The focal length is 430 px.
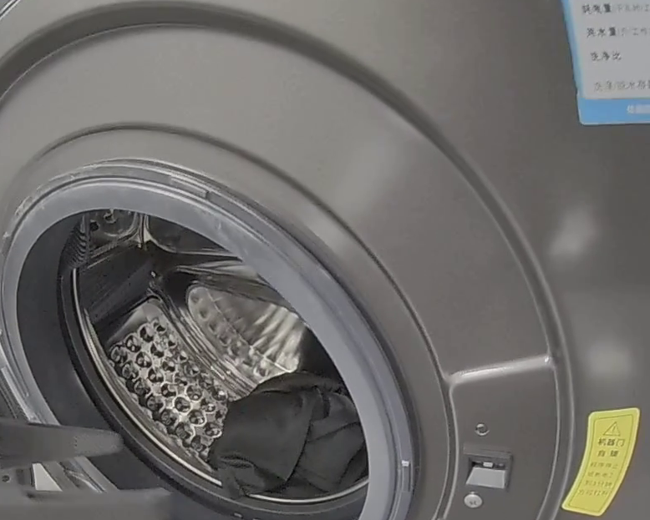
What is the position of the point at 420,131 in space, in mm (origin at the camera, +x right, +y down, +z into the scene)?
(32, -42, 146)

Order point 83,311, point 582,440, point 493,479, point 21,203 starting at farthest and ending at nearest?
point 83,311 > point 21,203 > point 493,479 > point 582,440

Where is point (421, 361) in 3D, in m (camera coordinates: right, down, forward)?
(0.041, 0.041, 0.181)

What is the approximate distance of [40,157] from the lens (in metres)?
0.215

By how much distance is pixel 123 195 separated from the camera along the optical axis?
194 mm

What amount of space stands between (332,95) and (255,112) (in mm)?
32

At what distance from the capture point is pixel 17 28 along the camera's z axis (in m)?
0.170

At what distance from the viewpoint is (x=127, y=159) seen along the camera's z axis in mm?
195

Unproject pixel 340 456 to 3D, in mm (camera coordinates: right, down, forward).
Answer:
(22, 191, 408)

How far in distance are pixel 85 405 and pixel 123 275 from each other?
220 mm

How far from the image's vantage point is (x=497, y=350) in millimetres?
166

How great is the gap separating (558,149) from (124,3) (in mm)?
161

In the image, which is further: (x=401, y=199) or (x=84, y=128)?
(x=84, y=128)

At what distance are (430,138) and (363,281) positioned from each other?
0.200 ft

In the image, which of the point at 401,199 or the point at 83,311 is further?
the point at 83,311

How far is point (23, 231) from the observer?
23.0cm

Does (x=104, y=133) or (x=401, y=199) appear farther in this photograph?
(x=104, y=133)

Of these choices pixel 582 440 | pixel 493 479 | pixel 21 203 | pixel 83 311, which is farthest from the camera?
pixel 83 311

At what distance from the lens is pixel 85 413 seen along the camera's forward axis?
1.124 ft

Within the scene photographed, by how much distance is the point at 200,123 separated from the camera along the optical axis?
17.6cm

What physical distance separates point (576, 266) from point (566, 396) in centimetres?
5.0

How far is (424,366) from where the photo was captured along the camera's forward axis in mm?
181

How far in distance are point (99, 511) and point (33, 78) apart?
21.3cm
